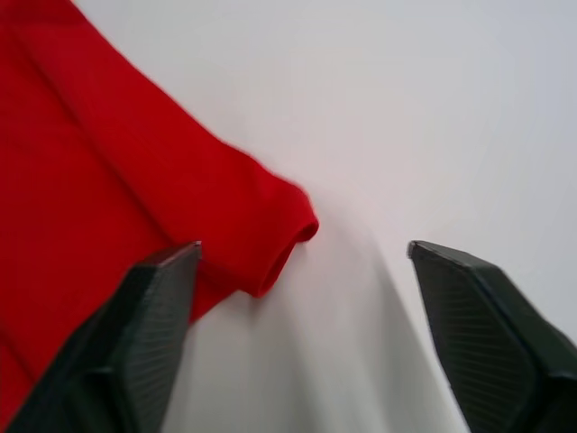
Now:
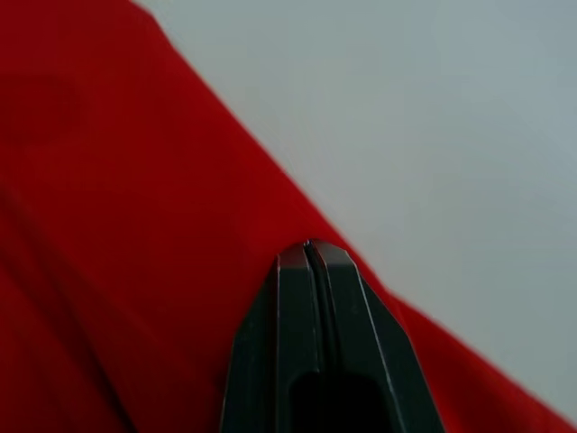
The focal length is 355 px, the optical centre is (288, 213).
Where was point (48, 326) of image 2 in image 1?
out of view
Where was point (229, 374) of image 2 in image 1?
on the gripper
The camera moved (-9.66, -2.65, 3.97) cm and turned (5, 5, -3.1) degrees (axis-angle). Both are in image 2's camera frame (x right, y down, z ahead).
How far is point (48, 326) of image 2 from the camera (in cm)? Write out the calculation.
Same point in image 1: out of view, so can't triangulate
Depth ≈ 8.5 cm
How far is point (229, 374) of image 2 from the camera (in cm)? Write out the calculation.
Same point in image 1: it moves with the camera, so can't triangulate
Depth ≈ 5.7 cm
